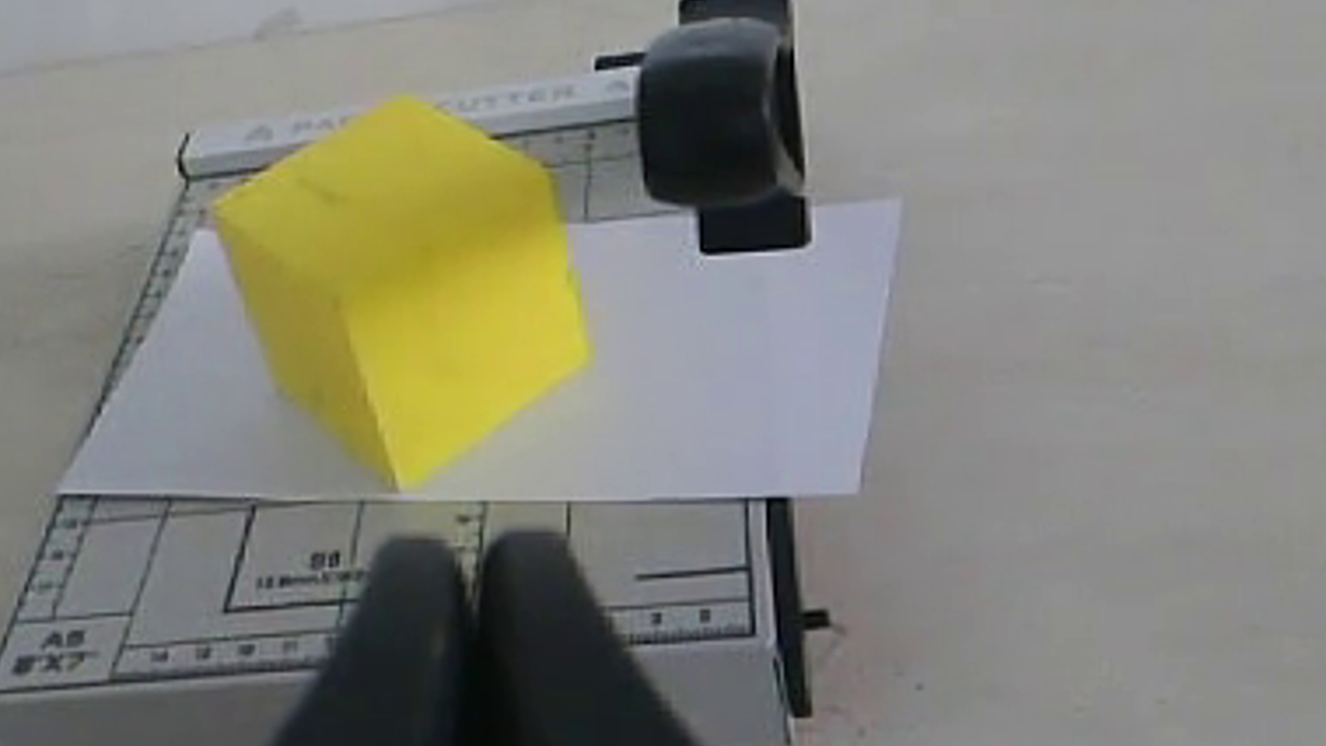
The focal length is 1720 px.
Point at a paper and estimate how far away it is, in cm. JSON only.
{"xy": [729, 383], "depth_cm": 42.0}
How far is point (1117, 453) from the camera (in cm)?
42.5
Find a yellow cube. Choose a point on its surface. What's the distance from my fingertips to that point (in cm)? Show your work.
Where the fingertips would meet: at (469, 651), depth ≈ 12.0 cm
Yellow cube: at (400, 250), depth ≈ 39.0 cm
Ahead = object depth − fingertip depth = 39.0 − 12.0 = 27.0 cm
Right of the fingertips ≈ -1.7 cm
Down from the fingertips ≈ -1.9 cm
Straight-line distance = √(ahead² + right² + down²) = √(27.0² + (-1.7)² + (-1.9)²) = 27.1 cm
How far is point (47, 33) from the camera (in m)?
0.73
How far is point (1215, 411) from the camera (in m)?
0.43
